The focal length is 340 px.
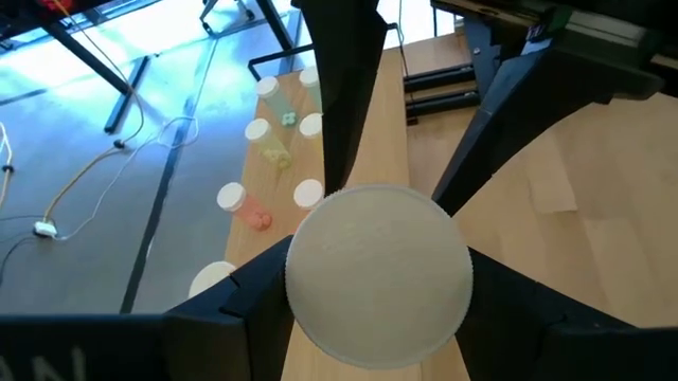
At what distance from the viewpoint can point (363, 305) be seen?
93 millimetres

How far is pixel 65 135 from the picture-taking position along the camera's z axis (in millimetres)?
2465

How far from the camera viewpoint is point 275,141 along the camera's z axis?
1.201ft

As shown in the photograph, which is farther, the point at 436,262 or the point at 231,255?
the point at 231,255

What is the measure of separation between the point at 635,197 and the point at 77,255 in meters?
2.28

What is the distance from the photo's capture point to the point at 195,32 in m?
2.63

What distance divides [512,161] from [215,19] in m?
2.85

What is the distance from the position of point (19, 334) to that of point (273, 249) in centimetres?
6.2

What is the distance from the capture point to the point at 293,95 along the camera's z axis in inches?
17.57

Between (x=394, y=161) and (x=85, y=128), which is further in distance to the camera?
(x=85, y=128)

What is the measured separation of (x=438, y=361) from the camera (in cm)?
38.3

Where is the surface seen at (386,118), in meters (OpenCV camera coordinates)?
(0.049, -0.085, 0.381)

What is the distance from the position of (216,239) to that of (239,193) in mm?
1361

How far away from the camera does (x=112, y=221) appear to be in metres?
1.86

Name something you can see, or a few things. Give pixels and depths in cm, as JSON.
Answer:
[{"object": "white-capped bottle", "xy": [378, 272], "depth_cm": 9.4}]

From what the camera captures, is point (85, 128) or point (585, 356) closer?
point (585, 356)

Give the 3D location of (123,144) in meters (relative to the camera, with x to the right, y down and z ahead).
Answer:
(-1.403, -0.321, 2.188)

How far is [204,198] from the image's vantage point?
5.675 feet
